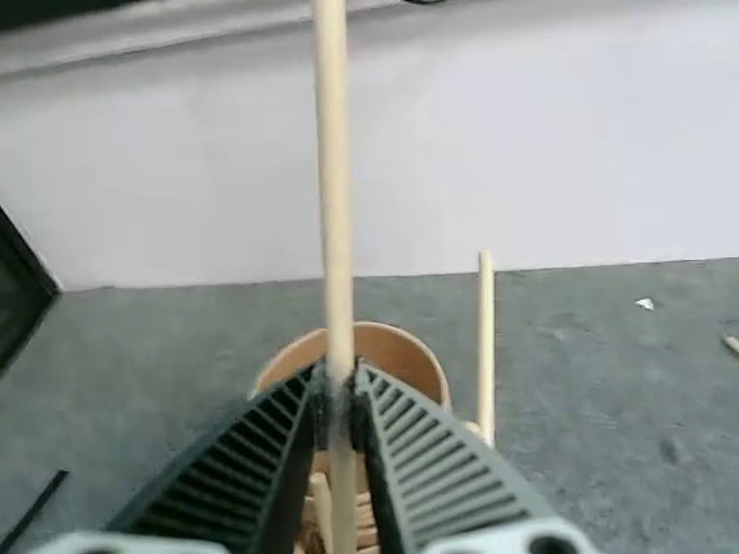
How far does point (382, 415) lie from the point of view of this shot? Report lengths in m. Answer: 0.109 m
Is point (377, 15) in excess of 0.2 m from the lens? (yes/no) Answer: Yes
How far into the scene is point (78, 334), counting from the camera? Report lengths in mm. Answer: 554 mm
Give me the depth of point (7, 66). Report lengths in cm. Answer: 44.9 cm
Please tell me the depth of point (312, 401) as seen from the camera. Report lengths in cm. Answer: 12.2 cm
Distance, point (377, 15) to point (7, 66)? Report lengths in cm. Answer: 29.7 cm
